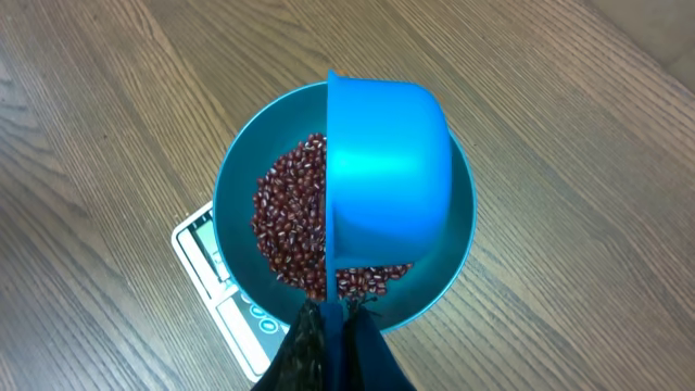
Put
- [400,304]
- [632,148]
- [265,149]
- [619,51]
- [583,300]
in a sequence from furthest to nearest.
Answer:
[619,51], [632,148], [583,300], [265,149], [400,304]

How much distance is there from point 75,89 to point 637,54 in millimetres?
581

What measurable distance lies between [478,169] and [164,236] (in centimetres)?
30.1

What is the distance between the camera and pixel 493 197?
0.32m

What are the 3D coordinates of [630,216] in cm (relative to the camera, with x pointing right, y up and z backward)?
(25.5, -2.0, -31.1)

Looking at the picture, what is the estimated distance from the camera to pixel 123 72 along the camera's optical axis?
1.227ft

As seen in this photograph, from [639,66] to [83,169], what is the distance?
1.847 ft

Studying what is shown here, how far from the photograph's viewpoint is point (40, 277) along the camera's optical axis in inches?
12.89

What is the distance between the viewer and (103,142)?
0.36 meters

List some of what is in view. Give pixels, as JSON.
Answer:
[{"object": "blue scoop", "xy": [386, 179]}]

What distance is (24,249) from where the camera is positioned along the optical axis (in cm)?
33.4

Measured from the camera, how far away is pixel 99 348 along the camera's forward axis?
1.016ft

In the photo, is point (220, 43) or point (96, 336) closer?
point (96, 336)

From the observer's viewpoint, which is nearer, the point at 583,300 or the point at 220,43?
the point at 583,300

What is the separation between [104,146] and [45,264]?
12.5 centimetres

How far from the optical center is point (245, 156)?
0.818ft

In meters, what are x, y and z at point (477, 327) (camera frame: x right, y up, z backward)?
(0.112, -0.113, -0.297)

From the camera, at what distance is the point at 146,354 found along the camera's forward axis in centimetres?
30.6
